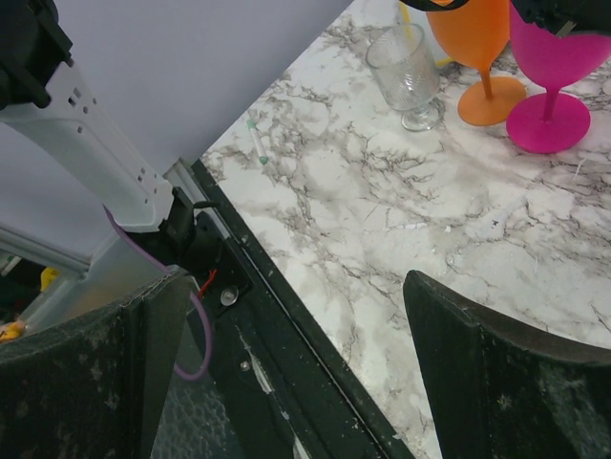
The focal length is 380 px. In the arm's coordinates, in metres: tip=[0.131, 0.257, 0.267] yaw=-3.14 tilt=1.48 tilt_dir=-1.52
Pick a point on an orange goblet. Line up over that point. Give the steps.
Orange goblet: pixel (472, 32)
Going straight down, the gripper lands at: (444, 391)
Gap right in the image ≈ 0.114 m
Gap up in the image ≈ 0.271 m
Image right, in the arm's axes = (cos(yaw), sin(yaw)) = (cos(-3.14), sin(-3.14)) = (-1.000, -0.002)
Image up, in the arm's axes = (-sin(yaw), cos(yaw)) = (0.002, -1.000)
Move = gap right · image right + gap up · image up = 0.114 · (-1.000, -0.002) + 0.271 · (0.002, -1.000) = (-0.113, -0.271) m
Goal = tip + move = (0.131, 0.257) + (-0.113, -0.271) = (0.018, -0.014) m
Distance to move = √((-0.113)² + (-0.271)²) = 0.294 m
Lined up before the move (within 0.02 m)? 0.294 ≥ 0.02, so no
